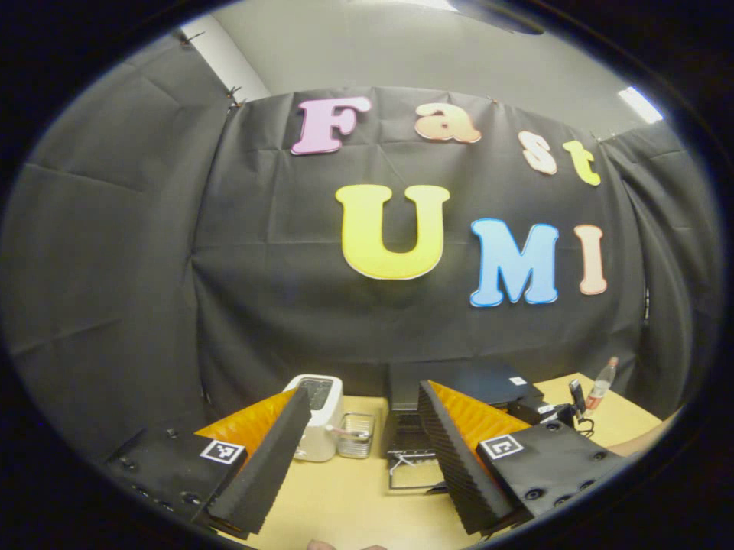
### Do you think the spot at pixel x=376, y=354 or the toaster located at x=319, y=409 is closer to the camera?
toaster located at x=319, y=409

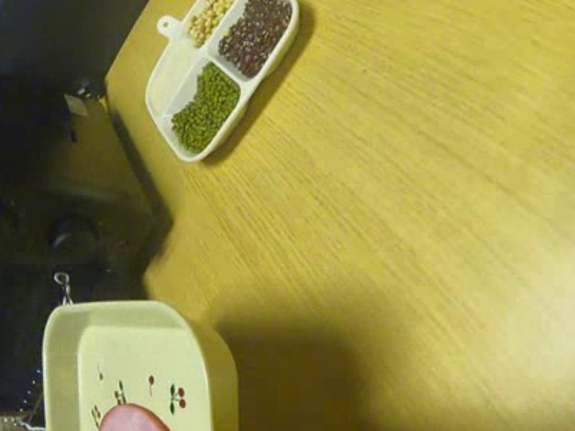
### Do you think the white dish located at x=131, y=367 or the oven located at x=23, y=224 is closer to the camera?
white dish

